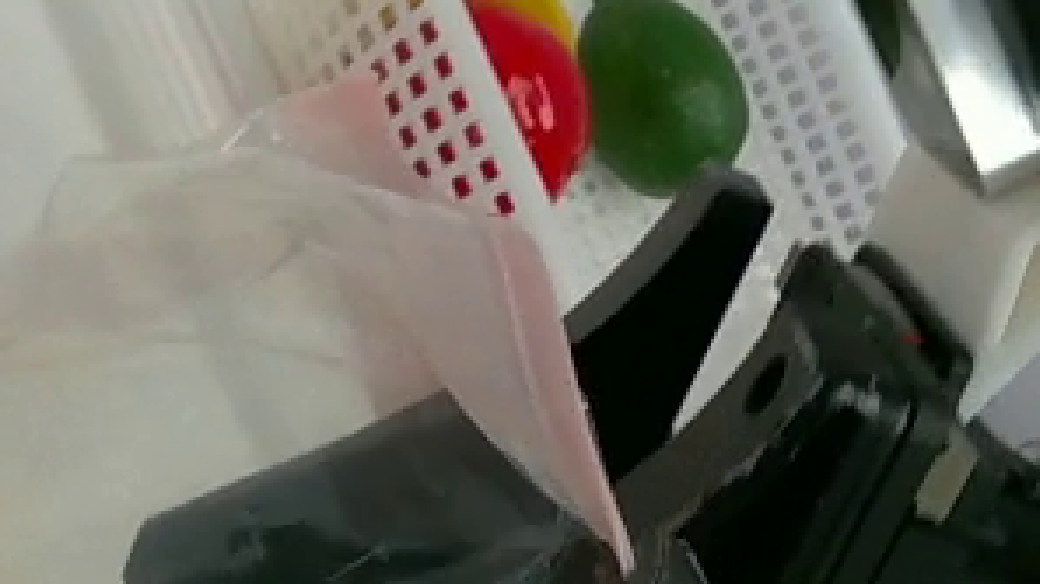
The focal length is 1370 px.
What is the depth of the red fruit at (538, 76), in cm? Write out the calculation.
Real size ≈ 5.4 cm
Opposite edges: (509, 7), (578, 167)
Size in pixels = √((578 − 509)² + (167 − 7)²) = 174 px
Distance = focal length × real size / size in pixels = 1370 × 5.4 / 174 = 42.5 cm
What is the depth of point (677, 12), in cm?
53.7
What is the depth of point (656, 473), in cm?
17.5
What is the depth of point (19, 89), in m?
0.38
